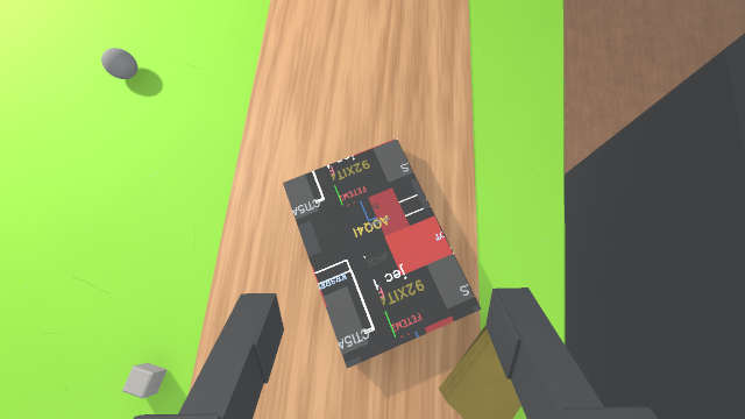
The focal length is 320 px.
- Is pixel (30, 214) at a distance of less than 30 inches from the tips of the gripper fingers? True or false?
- true
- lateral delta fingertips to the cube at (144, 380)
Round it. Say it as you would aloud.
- left: seven inches
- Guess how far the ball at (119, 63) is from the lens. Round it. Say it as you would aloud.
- fourteen inches
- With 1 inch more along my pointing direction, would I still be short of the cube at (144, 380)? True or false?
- true
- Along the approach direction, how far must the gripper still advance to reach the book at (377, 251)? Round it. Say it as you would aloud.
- five inches
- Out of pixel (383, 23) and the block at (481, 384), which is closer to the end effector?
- the block at (481, 384)
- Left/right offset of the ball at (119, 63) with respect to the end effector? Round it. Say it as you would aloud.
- left: eleven inches
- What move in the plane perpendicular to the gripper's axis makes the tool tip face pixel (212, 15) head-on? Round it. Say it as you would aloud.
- left: eight inches, up: five inches
